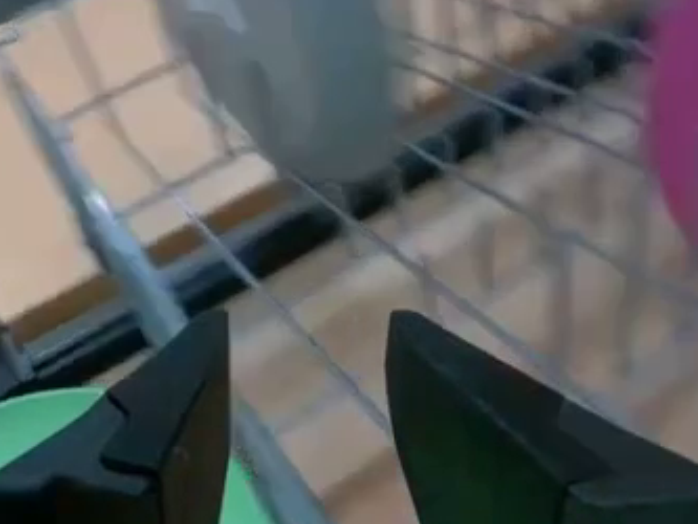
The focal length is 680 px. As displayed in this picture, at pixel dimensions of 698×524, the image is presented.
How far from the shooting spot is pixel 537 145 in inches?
18.51

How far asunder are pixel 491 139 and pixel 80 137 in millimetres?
372

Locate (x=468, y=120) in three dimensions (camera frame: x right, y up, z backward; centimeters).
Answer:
(8.0, 9.8, -48.5)

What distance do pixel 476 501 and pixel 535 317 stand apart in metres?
0.297

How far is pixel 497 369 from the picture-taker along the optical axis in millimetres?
90

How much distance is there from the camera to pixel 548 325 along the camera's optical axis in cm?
35.9

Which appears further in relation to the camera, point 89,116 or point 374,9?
point 89,116

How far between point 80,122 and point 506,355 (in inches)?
18.71

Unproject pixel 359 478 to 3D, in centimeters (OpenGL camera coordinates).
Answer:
(0.3, -9.6, -31.3)

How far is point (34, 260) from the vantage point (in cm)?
47.6

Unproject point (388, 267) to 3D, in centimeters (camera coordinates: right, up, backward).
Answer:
(2.1, -0.3, -41.1)

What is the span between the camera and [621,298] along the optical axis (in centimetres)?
36.5

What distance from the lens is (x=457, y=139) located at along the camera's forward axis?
477mm

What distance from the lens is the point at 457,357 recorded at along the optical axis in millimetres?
93

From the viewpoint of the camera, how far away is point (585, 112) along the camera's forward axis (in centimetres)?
48.4

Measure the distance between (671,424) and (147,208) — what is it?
350mm

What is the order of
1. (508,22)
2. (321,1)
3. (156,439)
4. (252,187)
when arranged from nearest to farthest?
(156,439) → (321,1) → (252,187) → (508,22)

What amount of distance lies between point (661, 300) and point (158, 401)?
33.5 cm

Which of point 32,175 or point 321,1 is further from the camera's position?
point 32,175

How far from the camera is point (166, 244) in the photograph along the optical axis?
45.8 centimetres

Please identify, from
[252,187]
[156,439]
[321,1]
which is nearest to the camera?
[156,439]

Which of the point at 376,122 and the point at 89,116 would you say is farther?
the point at 89,116

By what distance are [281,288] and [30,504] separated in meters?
0.380
